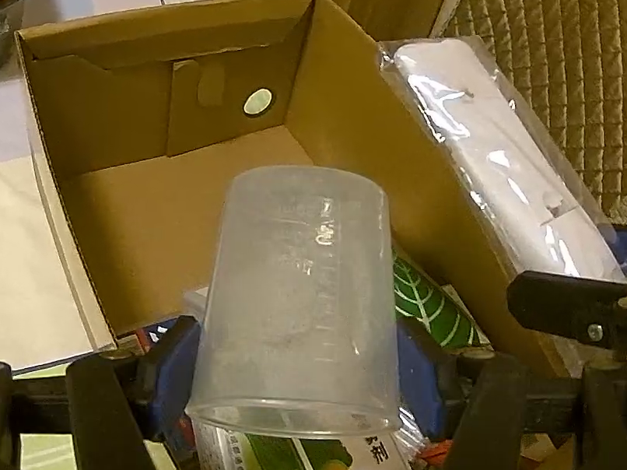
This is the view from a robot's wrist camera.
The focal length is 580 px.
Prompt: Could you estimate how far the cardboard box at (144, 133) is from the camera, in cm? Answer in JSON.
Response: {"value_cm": 40}

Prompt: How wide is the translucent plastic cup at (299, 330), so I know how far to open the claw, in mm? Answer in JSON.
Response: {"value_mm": 47}

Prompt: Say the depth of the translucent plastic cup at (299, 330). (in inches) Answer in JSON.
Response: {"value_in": 5}

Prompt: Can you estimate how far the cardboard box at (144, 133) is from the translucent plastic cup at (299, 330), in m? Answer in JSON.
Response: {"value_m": 0.30}

